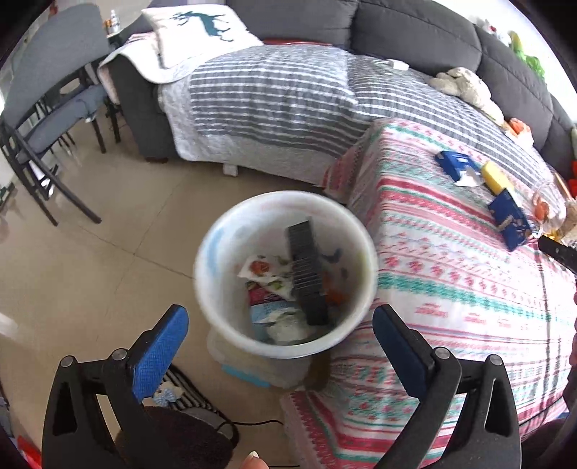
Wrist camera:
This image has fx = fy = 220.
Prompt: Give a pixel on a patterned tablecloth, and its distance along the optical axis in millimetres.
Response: column 450, row 288, 188 millimeters

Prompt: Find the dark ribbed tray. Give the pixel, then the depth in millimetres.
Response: column 307, row 274, 227 millimeters

